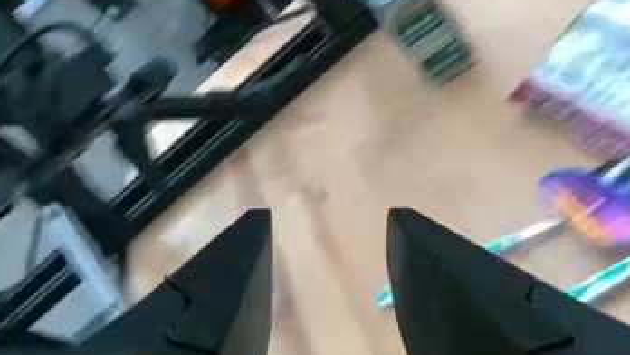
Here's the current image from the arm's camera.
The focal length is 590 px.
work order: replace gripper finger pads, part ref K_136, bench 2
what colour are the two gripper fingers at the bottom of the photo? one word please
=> black
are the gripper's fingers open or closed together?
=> open, with a gap between them
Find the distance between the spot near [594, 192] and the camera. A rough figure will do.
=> 13 in
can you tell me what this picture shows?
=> a blurry view past two gripper fingers of a light wood-coloured tabletop with a shiny multicoloured utensil-like item, a packet, a small green-labelled container and some dark equipment along the edge.
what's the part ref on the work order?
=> K_136
